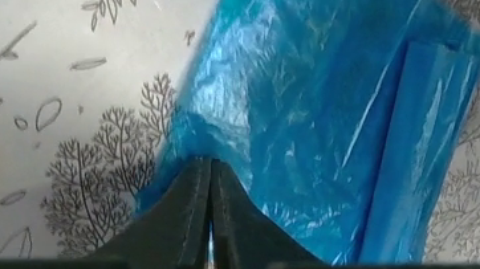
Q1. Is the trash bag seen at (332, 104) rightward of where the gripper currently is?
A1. yep

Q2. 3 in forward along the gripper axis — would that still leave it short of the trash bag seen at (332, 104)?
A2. nope

